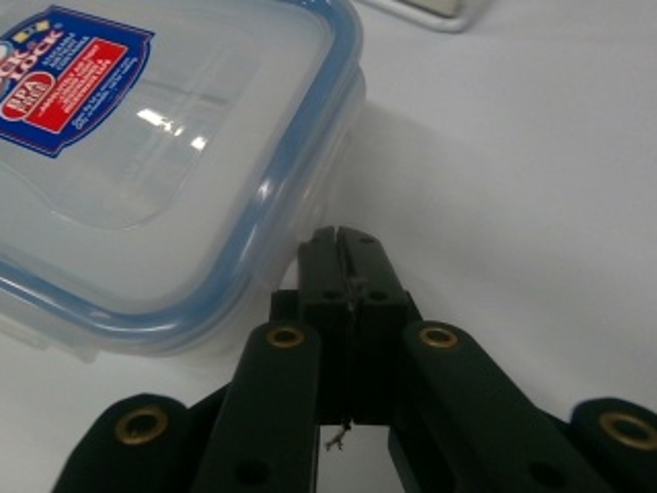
Can you tell how far the spot at (337,196) is from the camera?
about 5.4 inches
Is the distance from the camera to the spot at (549,31) smaller than the distance from the camera to the spot at (512,323)?
no
How far off is the spot at (559,331) from whoever took this picture?
about 4.8 inches
Report the point-to-point distance between the spot at (512,323) and the spot at (337,196).
about 2.4 inches
I want to know how far the spot at (538,356) is from the camera.
about 4.7 inches
Estimate the distance that separates the spot at (627,214) and the spot at (538,356).
about 2.1 inches
Tell me the distance from the camera to the spot at (627,214).
about 5.4 inches
